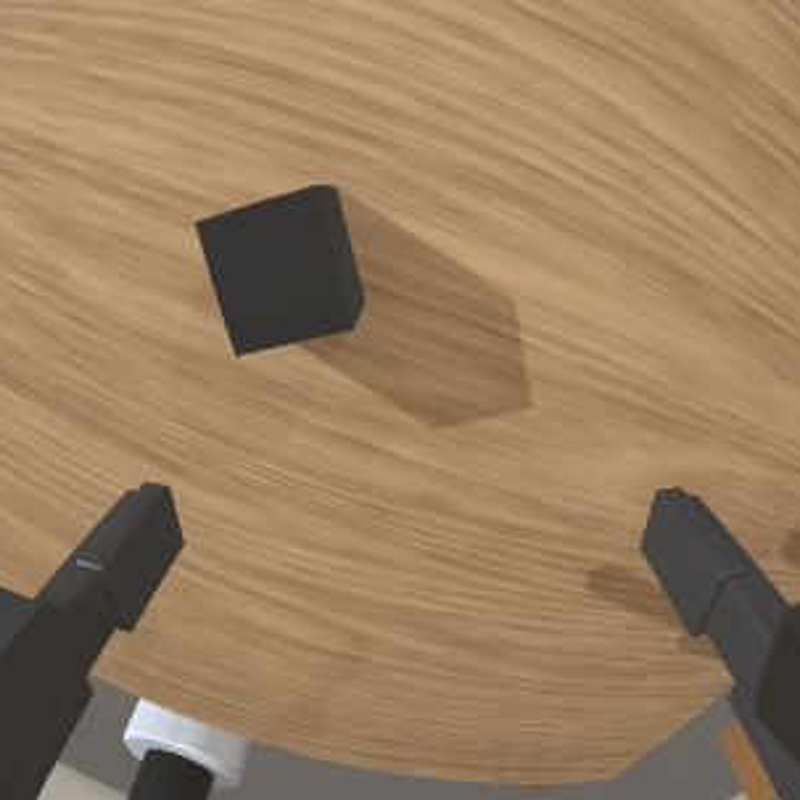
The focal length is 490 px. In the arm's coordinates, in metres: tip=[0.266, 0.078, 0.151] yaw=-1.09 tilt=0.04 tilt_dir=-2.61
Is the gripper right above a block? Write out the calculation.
Block: pixel (283, 270)
Spot straight below the gripper: (413, 386)
Gap right in the image ≈ -0.031 m
Gap up in the image ≈ 0.042 m
Image right, in the arm's axes = (cos(yaw), sin(yaw)) = (cos(-1.09), sin(-1.09)) = (0.462, -0.887)
Image up, in the arm's axes = (-sin(yaw), cos(yaw)) = (0.887, 0.462)
Move = gap right × image right + gap up × image up = -0.031 × (0.462, -0.887) + 0.042 × (0.887, 0.462) = (0.023, 0.047) m
Goal = tip + move = (0.266, 0.078) + (0.023, 0.047) = (0.289, 0.125) m
Length of the move = √(0.023² + 0.047²) = 0.052 m
Lined up (within 0.02 m)? 0.052 ≥ 0.02, so no
